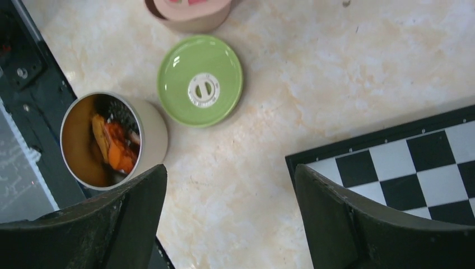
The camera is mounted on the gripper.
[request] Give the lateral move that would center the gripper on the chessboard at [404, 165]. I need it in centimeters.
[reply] 17.5 right
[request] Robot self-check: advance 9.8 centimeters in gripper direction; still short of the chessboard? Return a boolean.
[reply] False
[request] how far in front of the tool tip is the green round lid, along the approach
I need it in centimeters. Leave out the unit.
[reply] 17.8
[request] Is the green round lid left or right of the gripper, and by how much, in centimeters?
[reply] 4.3 left
